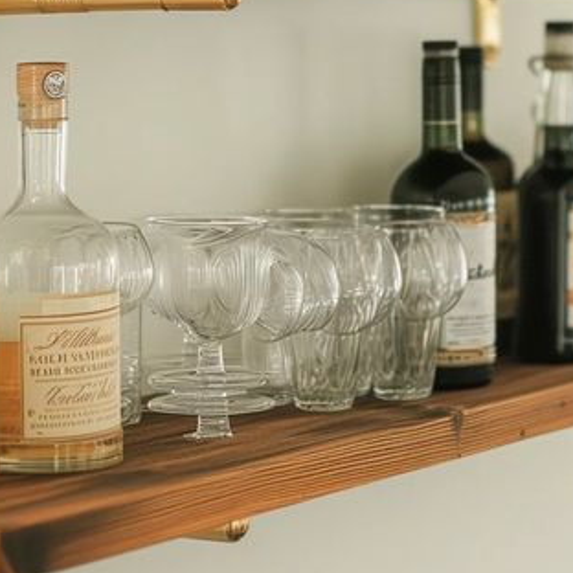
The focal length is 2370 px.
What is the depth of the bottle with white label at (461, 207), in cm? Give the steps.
Edge pixels: (422, 63), (494, 365)
Actual size ≈ 22.9 cm
Size in the image = √((494 − 422)² + (365 − 63)²) = 310 px
Distance from the camera = focal length × actual size ÷ size in the image = 2370 × 22.9 ÷ 310 = 175.1 cm
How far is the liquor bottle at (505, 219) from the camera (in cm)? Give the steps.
Edge pixels: (461, 47), (512, 350)
Actual size ≈ 24.4 cm
Size in the image = √((512 − 461)² + (350 − 47)²) = 307 px
Distance from the camera = focal length × actual size ÷ size in the image = 2370 × 24.4 ÷ 307 = 188.4 cm
